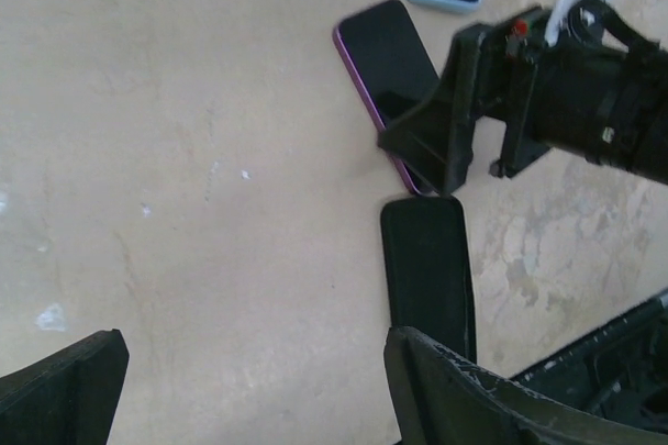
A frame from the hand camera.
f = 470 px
[INFO] the black phone case at x=424, y=237 separation from fingertips (centimetres): 25.9
